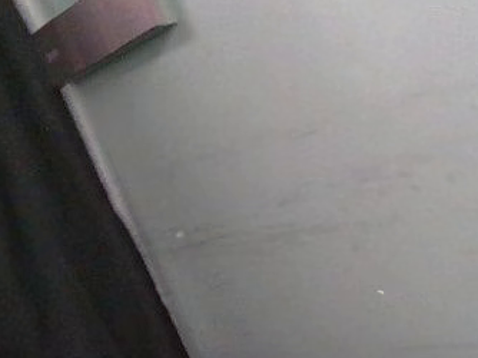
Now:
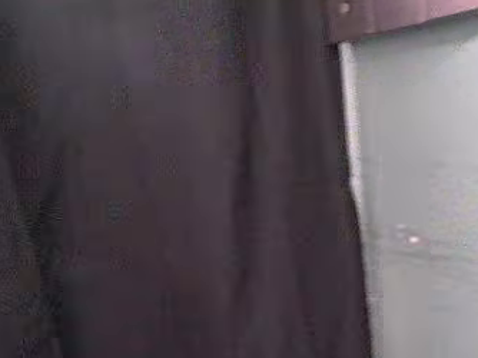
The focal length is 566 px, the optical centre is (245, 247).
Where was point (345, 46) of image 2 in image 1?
[67, 89]
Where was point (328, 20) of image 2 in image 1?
[43, 69]
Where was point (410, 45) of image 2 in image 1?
[117, 72]
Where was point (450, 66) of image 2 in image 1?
[153, 81]
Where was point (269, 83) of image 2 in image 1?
[7, 135]
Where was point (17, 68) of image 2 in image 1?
out of view
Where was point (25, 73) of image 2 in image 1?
out of view
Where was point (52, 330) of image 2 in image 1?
out of view
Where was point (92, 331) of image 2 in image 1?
out of view
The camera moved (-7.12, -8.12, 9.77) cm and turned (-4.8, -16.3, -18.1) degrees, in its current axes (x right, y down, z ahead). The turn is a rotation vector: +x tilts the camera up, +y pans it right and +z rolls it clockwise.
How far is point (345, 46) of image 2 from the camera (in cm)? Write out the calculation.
Match in image 1: (67, 89)
Lens distortion: small
With the camera's turn undone = (67, 89) rotated by (4.8, 16.3, 18.1) degrees = (293, 21)
Parallax in x = 293 − 345 = -52 px
Pixels from centre = 293 − 245 = 48 px
Depth = (focal length × move right − pixels from centre × move ahead) ÷ parallax = (566 × (-7.12) − 48 × 9.77) ÷ (-52) = (-4029.92 − 468.96) ÷ (-52) = -4498.88 ÷ (-52) = 86.5 cm
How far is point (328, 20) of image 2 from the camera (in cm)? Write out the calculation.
Match in image 1: (43, 69)
Lens distortion: small
With the camera's turn undone = (43, 69) rotated by (4.8, 16.3, 18.1) degrees = (276, -4)
Parallax in x = 276 − 328 = -52 px
Pixels from centre = 276 − 245 = 31 px
Depth = (focal length × move right − pixels from centre × move ahead) ÷ parallax = (566 × (-7.12) − 31 × 9.77) ÷ (-52) = (-4029.92 − 302.87) ÷ (-52) = -4332.79 ÷ (-52) = 83.3 cm
